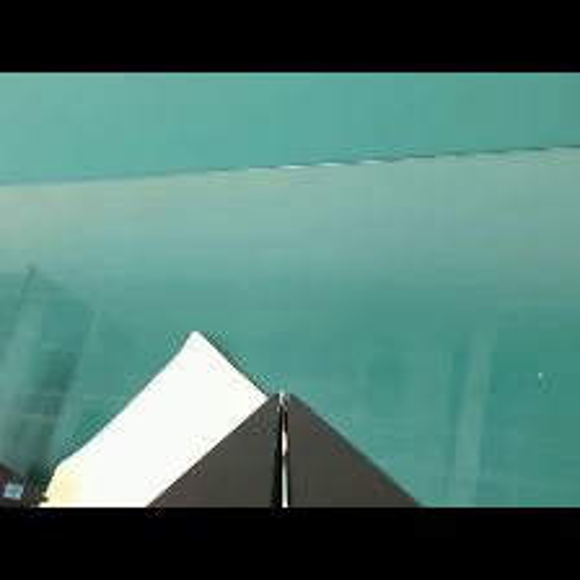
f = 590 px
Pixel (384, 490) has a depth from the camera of 11.2 centimeters.
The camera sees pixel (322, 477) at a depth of 11.8 centimeters.
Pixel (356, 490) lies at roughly 11.0 centimeters from the camera.
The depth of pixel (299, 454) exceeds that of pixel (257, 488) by 2.5 centimeters.
